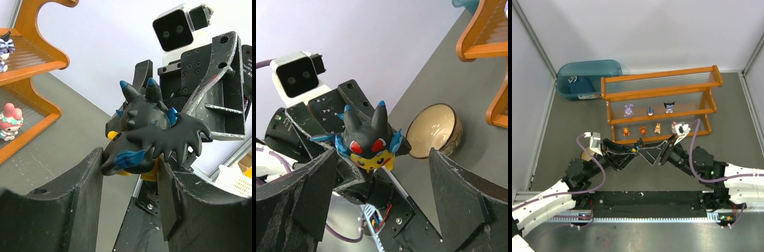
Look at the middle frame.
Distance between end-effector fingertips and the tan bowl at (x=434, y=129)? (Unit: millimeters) Approximately 342 mm.
